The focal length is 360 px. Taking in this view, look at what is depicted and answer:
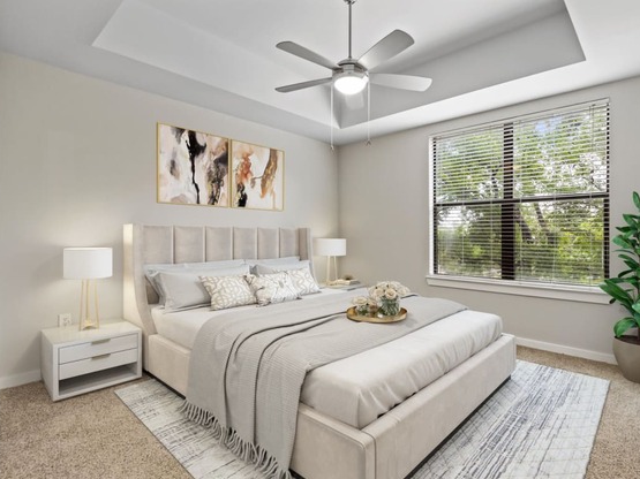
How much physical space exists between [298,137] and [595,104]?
342 cm

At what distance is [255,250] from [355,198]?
5.96ft

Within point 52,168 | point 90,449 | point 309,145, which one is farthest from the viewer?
point 309,145

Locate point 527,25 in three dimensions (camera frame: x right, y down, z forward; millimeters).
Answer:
(1817, -1869, 3065)

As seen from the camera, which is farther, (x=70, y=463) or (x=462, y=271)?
(x=462, y=271)

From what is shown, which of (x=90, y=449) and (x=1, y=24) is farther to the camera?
(x=1, y=24)

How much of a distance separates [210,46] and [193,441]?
322 cm

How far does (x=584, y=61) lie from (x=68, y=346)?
4589 mm

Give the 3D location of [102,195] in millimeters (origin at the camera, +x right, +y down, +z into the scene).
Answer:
(-1996, -409, 3444)

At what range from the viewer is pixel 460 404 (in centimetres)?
217

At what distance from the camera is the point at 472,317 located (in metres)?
2.85

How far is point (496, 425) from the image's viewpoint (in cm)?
229

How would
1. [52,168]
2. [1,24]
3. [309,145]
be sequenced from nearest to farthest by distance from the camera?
[1,24]
[52,168]
[309,145]

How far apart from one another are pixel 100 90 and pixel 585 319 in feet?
16.6

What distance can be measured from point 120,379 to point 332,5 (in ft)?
11.5

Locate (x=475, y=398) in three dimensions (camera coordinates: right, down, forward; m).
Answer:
(1.04, 1.06, 2.35)

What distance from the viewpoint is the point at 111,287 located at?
3518mm

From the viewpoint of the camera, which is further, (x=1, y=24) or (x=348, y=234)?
(x=348, y=234)

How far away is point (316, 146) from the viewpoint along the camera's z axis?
533 centimetres

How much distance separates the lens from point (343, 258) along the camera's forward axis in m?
5.60

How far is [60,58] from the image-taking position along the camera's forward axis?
10.0ft

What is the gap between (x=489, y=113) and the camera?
3998 mm

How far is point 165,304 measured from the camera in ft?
10.5
